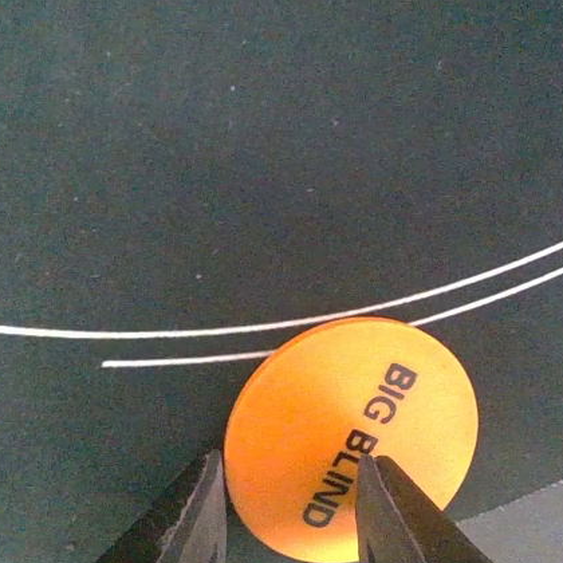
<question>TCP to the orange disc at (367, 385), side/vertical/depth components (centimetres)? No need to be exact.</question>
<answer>1cm right, 2cm up and 1cm forward</answer>
